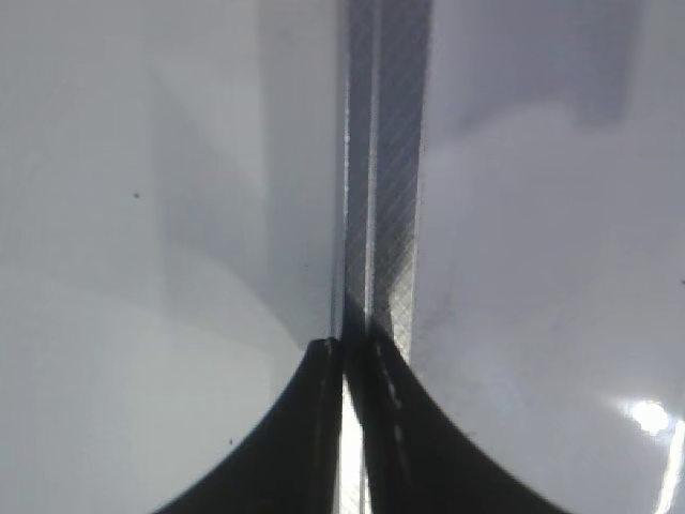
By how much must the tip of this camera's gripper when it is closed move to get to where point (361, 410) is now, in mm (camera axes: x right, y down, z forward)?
(2, 5, 3)

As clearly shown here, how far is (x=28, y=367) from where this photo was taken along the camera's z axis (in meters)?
0.12

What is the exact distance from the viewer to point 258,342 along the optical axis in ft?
0.40

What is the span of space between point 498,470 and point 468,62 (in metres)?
0.07

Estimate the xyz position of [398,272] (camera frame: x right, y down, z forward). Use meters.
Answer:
(0.012, 0.007, 0.112)

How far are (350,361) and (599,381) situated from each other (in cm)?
6.0

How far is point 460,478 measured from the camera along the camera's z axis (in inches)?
2.68

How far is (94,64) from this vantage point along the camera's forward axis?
0.10m

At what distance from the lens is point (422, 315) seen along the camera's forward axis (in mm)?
116

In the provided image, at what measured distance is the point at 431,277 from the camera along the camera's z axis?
0.370 ft

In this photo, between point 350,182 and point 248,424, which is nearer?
point 350,182

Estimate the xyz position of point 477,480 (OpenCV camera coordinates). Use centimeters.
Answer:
(1.7, 3.1, 6.7)

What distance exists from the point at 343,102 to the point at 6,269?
0.254 feet

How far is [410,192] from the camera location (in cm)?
10.6

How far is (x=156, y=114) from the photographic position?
10.2cm

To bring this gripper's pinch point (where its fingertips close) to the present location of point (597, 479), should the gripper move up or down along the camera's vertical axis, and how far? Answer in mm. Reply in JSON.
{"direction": "down", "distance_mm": 27}

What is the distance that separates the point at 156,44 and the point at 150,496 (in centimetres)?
10.9

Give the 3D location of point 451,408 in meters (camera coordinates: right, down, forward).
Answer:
(0.026, 0.040, 0.126)

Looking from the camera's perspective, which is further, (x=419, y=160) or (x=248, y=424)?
(x=248, y=424)

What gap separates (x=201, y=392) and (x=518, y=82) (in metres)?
0.10

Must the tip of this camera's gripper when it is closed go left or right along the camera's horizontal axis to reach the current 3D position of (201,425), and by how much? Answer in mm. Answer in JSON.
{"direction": "left", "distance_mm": 37}

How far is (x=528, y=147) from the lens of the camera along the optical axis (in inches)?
4.17

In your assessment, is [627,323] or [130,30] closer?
[130,30]

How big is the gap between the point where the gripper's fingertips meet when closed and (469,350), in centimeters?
2.8

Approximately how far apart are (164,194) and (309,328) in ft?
0.14
